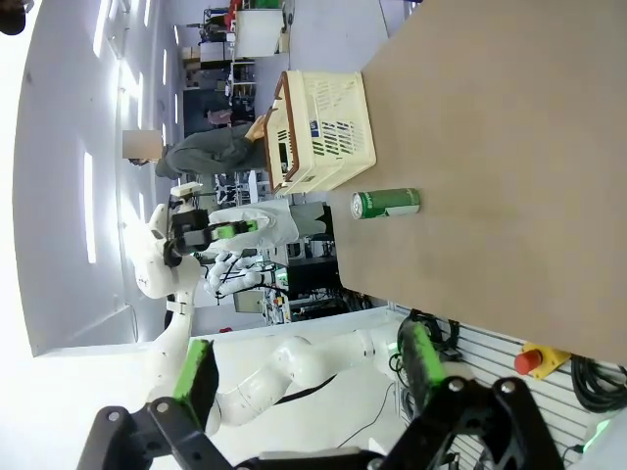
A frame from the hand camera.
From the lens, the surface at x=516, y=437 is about 2.9 inches away.
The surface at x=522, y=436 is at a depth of 2.9 inches.
